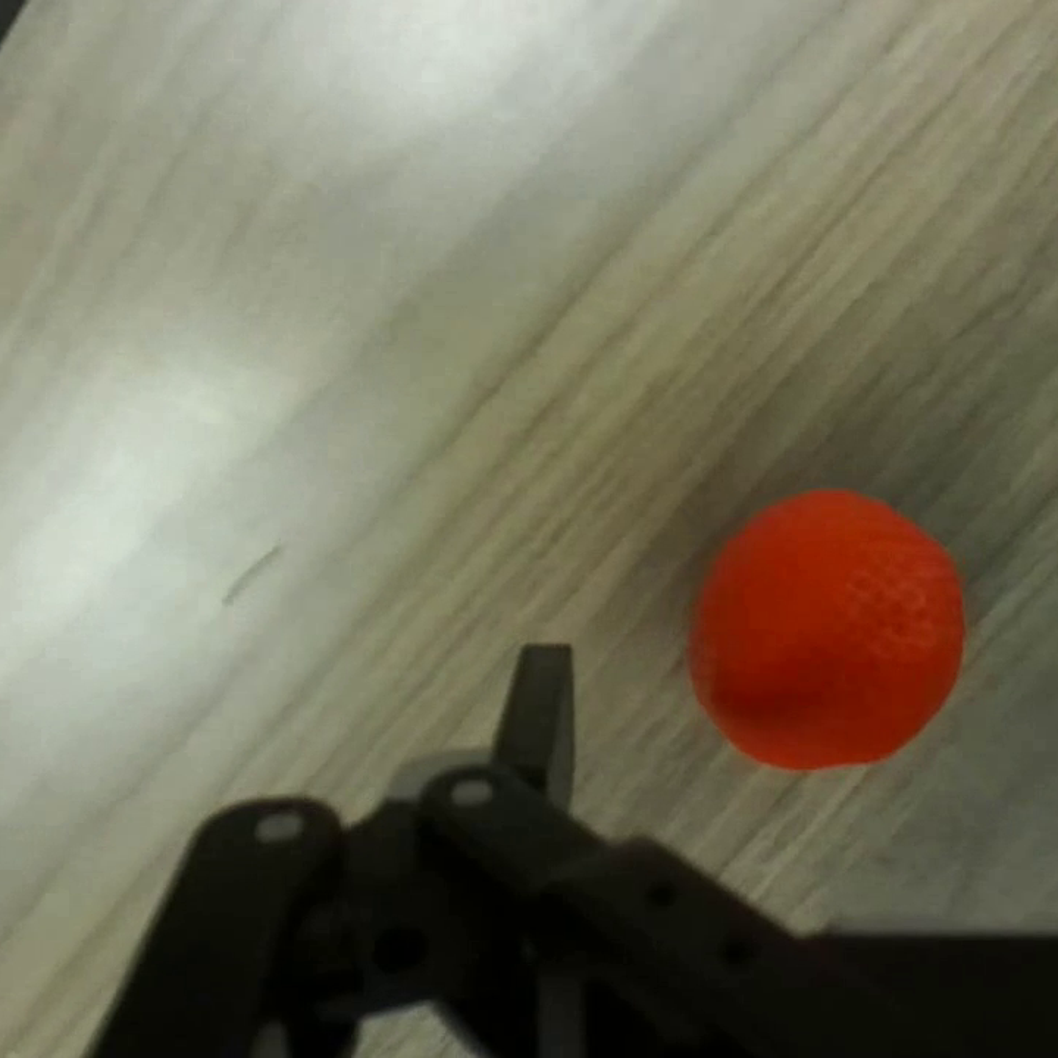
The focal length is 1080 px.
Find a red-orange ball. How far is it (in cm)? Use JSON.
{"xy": [829, 607], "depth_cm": 15.5}
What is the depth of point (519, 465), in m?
0.190
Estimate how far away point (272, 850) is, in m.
0.103
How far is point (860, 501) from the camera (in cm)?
17.1
